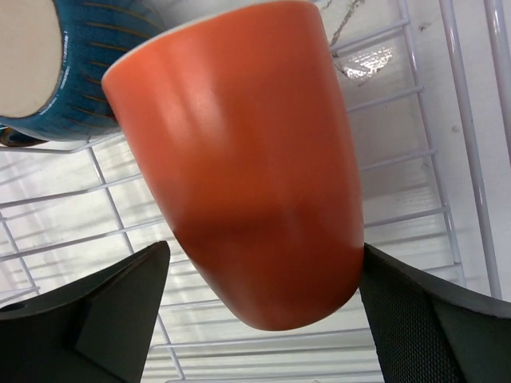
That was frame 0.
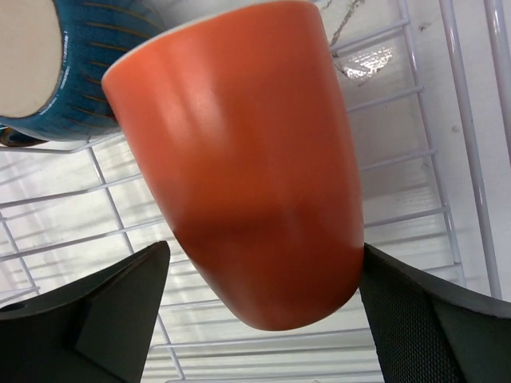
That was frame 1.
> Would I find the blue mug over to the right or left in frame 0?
left
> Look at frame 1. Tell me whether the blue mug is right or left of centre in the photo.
left
